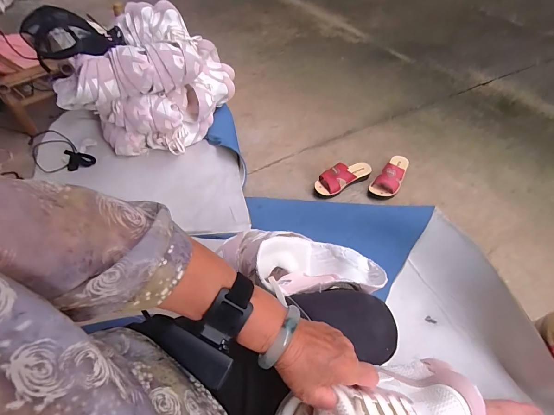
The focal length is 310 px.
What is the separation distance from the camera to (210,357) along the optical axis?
285mm

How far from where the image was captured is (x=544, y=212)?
1002mm

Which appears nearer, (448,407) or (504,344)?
(448,407)

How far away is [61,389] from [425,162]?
1.209 m

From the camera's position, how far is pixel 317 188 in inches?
40.79

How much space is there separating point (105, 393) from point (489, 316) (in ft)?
2.698

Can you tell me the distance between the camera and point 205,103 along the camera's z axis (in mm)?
1091

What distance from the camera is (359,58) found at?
5.550 ft

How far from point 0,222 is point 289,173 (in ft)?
3.128

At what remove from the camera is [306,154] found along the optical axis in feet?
3.830

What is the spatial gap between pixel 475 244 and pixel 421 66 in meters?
1.245

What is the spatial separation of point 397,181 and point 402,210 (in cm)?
14.6

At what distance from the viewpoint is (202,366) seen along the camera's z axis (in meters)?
0.286

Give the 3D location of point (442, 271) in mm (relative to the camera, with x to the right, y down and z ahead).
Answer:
(438, 168, 809)

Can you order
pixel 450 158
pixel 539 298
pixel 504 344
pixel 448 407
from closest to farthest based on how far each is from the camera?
pixel 448 407, pixel 504 344, pixel 539 298, pixel 450 158

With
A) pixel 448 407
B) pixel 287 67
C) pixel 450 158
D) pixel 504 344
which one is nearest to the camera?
pixel 448 407

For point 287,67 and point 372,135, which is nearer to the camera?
point 372,135

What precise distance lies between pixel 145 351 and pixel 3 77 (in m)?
1.297

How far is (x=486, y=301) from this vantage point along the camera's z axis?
732 millimetres

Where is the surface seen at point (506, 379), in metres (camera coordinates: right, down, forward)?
(0.514, 0.385, 0.686)

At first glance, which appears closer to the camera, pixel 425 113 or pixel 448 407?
pixel 448 407

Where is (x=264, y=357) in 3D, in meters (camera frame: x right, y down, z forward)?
(-0.012, 0.143, 0.292)

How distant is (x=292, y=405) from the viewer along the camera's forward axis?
1.102ft
